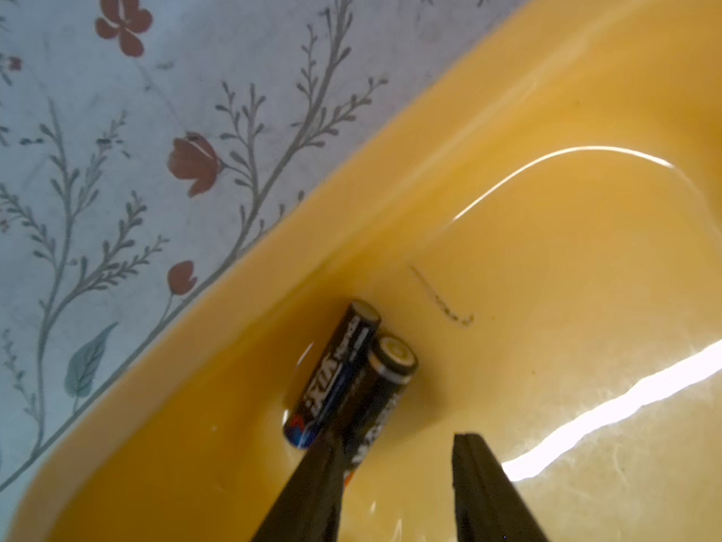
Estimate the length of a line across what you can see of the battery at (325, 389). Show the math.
Physical size ≈ 4.4 cm
Opposite edges: (294, 445), (372, 307)
Size in the image = √((372 - 294)² + (445 - 307)²) = 159 px
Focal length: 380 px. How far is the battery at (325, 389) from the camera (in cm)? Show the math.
Depth = focal length × physical size / size in the image = 380 × 4.4 / 159 = 10.5 cm
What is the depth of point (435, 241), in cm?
10.8
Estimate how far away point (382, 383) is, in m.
0.102
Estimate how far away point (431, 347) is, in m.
0.110
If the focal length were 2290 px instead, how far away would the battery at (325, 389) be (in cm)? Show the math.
Depth = focal length × physical size / size in the image = 2290 × 4.4 / 159 = 63.4 cm
